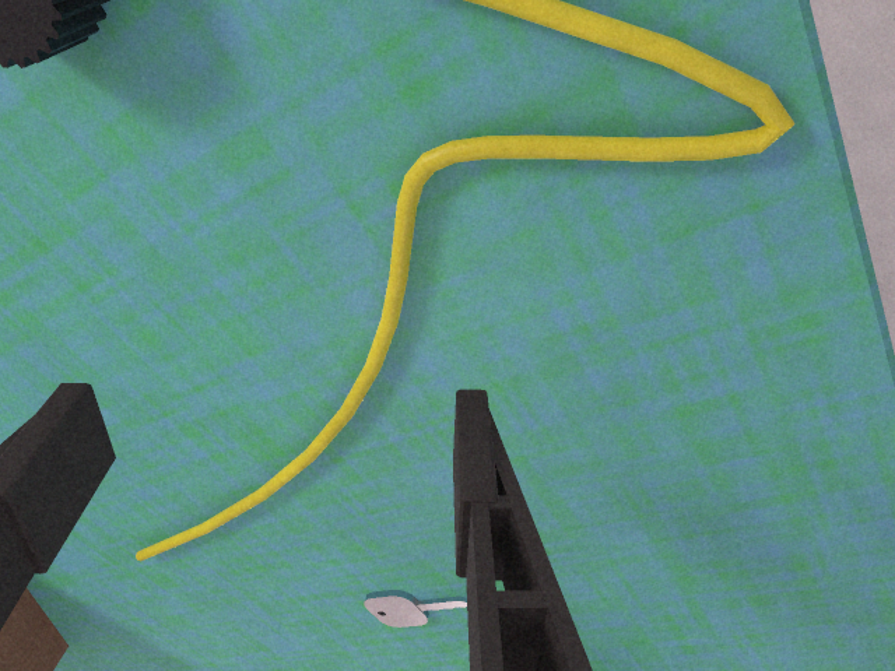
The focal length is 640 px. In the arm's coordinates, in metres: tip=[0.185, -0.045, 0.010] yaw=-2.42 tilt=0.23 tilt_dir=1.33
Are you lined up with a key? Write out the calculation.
Key: pixel (406, 607)
Where the gripper would land: (373, 246)
Error right in the picture ≈ 0.008 m
Error up in the picture ≈ -0.189 m
Picture right, in the arm's axes = (cos(yaw), sin(yaw)) = (cos(-2.42), sin(-2.42)) = (-0.751, -0.661)
Picture up, in the arm's axes = (-sin(yaw), cos(yaw)) = (0.661, -0.751)
Move = error right × picture right + error up × picture up = 0.008 × (-0.751, -0.661) + (-0.189) × (0.661, -0.751) = (-0.131, 0.137) m
Goal = tip + move = (0.185, -0.045) + (-0.131, 0.137) = (0.054, 0.092) m
Length of the move = √((-0.131)² + 0.137²) = 0.190 m
Lined up (within 0.02 m)? 0.190 ≥ 0.02, so no
